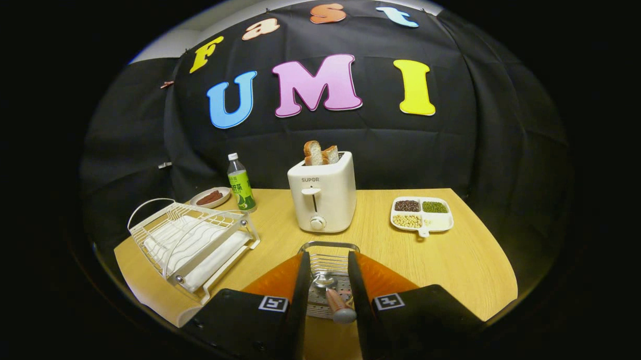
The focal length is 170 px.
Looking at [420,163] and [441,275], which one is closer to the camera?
[441,275]

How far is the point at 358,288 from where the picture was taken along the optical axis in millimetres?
82

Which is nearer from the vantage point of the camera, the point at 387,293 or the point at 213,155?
the point at 387,293

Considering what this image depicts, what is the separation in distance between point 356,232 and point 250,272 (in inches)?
9.93

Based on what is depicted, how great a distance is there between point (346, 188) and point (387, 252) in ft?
0.564

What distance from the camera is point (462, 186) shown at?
0.620 meters

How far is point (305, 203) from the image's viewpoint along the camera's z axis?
351 millimetres

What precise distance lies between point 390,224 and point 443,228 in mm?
132

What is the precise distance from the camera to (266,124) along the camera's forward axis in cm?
66.2

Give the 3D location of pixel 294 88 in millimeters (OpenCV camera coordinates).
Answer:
(-110, -422, 582)

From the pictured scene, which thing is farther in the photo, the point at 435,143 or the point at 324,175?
the point at 435,143

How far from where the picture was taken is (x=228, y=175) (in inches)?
18.34

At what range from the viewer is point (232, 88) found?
617 millimetres

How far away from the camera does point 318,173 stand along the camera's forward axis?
0.324 metres

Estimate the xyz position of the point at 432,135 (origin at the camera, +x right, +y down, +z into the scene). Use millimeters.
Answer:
(454, -214, 566)

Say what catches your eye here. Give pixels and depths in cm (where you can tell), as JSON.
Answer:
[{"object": "wooden table", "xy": [460, 256], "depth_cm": 20.5}, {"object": "wire basket", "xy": [327, 247]}, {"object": "spoon", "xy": [333, 295]}, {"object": "divided tray", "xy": [422, 214], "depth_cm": 34.9}, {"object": "white dish rack", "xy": [192, 241], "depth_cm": 34.6}, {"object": "small dish", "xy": [210, 198], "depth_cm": 62.1}]

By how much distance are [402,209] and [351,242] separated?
0.563ft

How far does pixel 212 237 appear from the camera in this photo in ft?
1.190
